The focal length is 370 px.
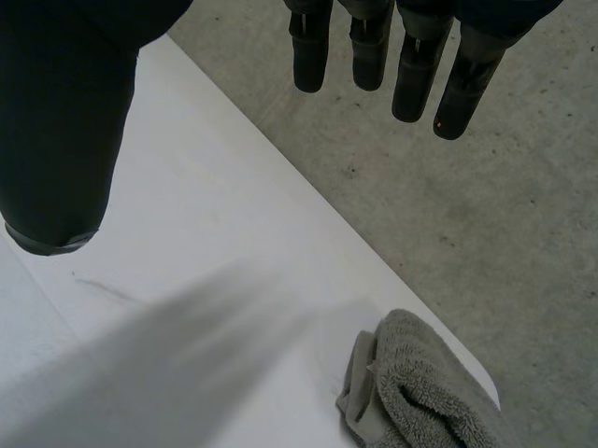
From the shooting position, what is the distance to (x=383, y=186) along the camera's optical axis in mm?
668

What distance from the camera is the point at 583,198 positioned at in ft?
1.808

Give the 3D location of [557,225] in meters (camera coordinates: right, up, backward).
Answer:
(0.409, -0.007, -0.570)

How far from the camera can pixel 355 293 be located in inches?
19.64

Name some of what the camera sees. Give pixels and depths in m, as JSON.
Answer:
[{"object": "grey towel", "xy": [421, 392], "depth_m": 0.274}]

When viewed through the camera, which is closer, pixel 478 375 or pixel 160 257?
pixel 160 257

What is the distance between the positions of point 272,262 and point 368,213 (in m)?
0.325

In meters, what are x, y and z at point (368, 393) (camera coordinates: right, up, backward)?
(0.062, -0.147, -0.311)

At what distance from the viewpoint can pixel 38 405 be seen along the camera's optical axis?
0.584 feet

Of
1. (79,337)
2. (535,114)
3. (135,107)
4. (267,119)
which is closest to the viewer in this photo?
(79,337)

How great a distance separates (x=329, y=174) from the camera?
0.706 meters

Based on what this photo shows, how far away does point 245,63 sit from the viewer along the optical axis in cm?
73.9

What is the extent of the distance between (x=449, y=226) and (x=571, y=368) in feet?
0.974

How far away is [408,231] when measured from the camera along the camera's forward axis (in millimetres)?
663

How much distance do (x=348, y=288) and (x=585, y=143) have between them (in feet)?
1.367

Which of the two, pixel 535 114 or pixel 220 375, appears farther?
pixel 535 114

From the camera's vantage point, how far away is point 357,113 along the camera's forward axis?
0.667 metres

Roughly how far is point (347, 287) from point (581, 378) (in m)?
0.436
